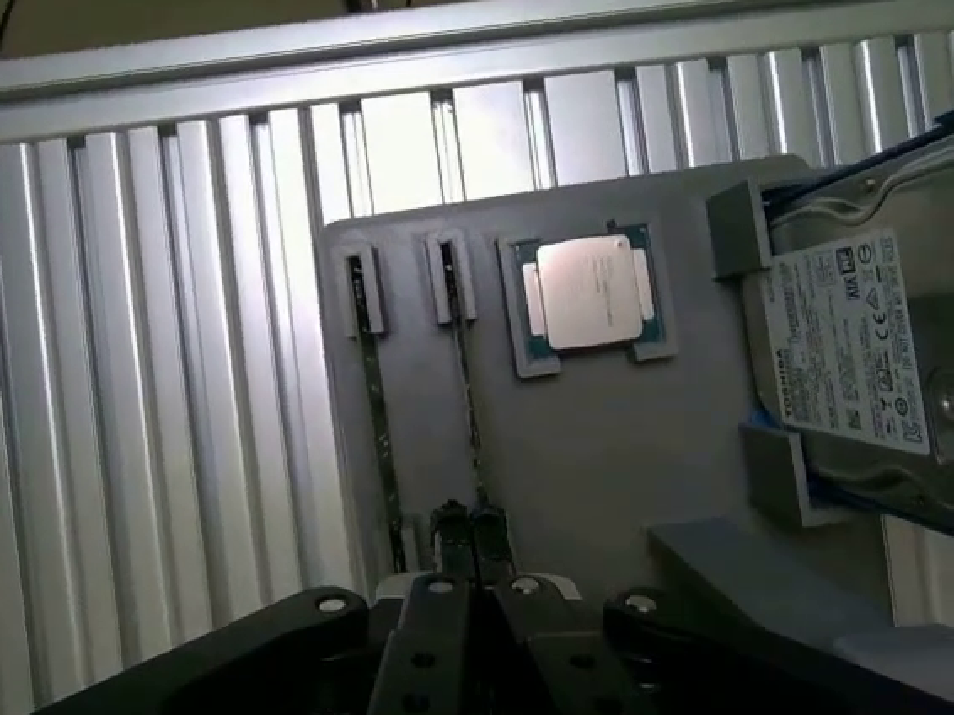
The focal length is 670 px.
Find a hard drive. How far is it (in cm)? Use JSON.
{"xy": [862, 356], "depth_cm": 19.2}
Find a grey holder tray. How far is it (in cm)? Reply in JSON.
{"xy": [584, 466], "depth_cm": 26.8}
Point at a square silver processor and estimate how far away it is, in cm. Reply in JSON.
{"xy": [592, 290], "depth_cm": 25.6}
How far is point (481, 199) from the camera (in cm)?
27.4
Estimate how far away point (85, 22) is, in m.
1.133
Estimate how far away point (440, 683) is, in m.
0.078
